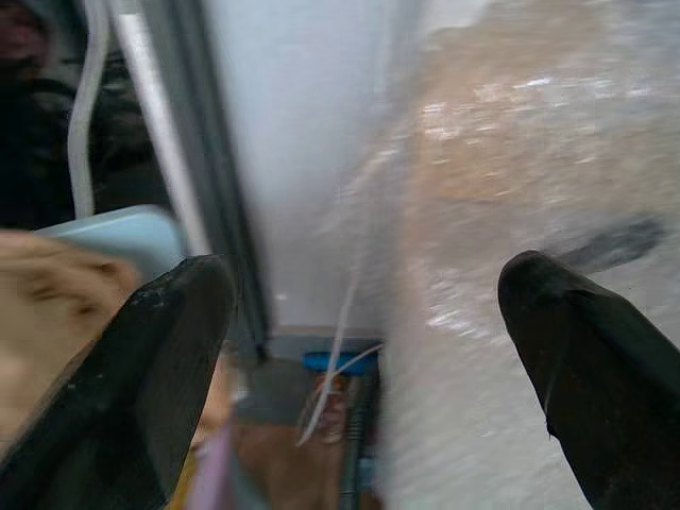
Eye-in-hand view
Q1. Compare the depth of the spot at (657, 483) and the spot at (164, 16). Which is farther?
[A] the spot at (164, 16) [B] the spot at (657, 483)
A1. [A]

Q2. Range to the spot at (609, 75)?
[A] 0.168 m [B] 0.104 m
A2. [A]

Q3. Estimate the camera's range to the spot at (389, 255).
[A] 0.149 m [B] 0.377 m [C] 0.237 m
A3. [C]

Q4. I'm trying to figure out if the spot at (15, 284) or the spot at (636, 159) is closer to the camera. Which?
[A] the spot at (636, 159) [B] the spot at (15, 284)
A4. [A]

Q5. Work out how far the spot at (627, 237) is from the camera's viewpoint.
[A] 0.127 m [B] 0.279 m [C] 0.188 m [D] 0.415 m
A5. [C]

